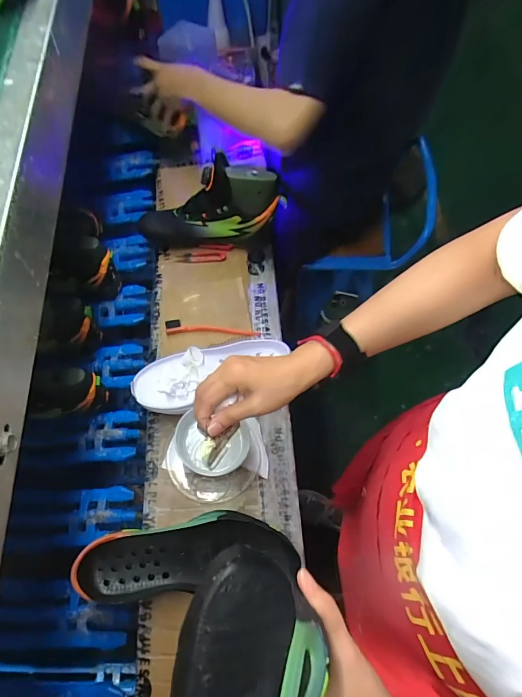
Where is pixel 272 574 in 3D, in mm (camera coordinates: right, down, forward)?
(7, 187, 293)

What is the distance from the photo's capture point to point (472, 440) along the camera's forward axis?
287 millimetres

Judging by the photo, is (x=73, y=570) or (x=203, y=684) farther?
(x=73, y=570)

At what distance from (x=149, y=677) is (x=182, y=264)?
2.255 ft

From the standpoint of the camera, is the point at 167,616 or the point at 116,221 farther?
the point at 116,221

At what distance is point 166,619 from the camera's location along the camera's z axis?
1.507 ft

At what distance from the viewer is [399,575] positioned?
1.235 feet

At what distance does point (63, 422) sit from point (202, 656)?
50.1 cm

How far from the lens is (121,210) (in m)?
0.911

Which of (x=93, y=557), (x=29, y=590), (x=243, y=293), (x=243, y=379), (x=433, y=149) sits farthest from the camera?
(x=433, y=149)

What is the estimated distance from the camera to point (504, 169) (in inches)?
48.61

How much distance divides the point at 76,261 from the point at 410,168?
137.8 centimetres

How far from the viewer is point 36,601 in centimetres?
49.4

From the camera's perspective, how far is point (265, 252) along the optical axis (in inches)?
31.27

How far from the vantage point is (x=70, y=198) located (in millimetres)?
853

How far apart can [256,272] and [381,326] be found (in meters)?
0.402

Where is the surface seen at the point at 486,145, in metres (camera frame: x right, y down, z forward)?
(0.559, -0.503, 1.195)

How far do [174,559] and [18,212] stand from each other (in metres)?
0.431

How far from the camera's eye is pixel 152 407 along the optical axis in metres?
0.551

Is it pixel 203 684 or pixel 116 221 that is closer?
pixel 203 684

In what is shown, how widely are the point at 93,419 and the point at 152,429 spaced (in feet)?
0.422

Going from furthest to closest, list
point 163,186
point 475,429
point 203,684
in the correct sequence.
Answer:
1. point 163,186
2. point 475,429
3. point 203,684

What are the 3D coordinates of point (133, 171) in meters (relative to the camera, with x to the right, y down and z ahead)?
(-0.327, -0.417, 0.968)
